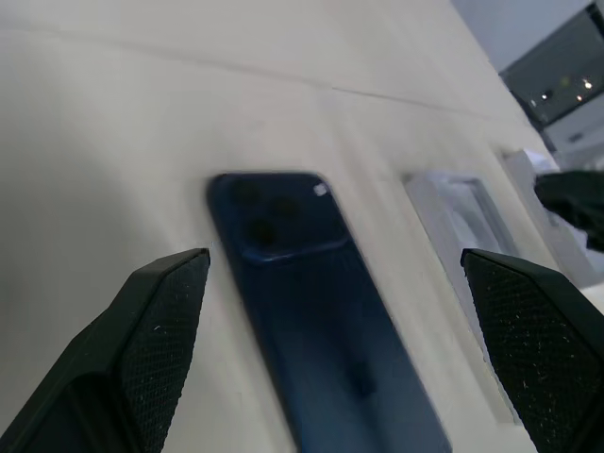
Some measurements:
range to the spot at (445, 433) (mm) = 181
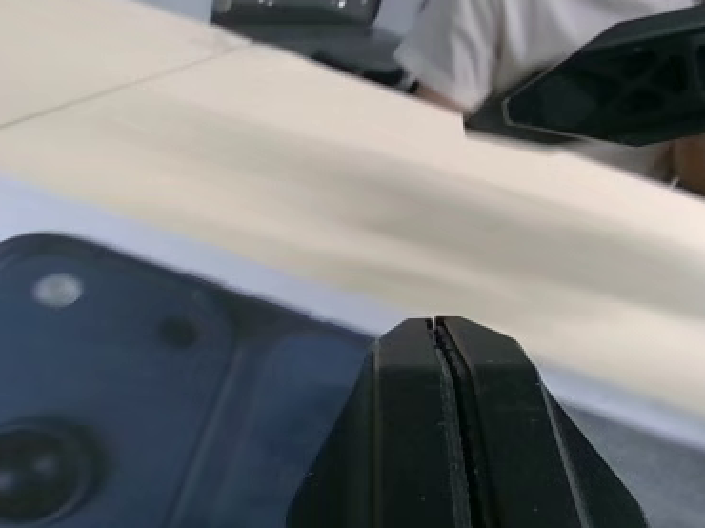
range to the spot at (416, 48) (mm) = 879
